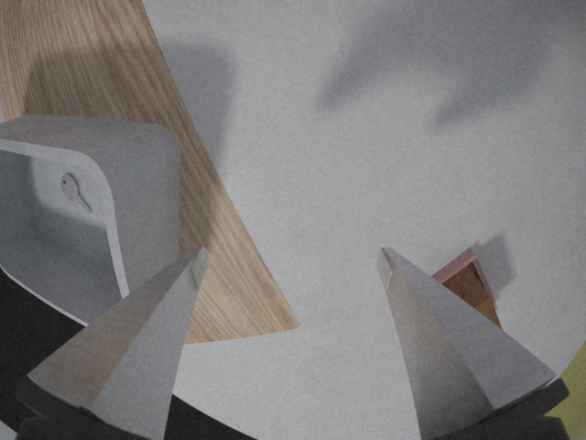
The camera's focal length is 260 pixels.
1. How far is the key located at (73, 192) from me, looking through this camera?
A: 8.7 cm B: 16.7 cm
B
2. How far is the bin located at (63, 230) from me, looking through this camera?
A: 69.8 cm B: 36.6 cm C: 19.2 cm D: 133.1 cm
C
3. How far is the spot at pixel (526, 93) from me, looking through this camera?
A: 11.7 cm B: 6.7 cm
A
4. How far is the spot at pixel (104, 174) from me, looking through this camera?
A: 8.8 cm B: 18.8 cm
A
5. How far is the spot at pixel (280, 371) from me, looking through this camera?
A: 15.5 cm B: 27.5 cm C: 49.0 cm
B
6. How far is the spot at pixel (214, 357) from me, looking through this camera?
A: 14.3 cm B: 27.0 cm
B
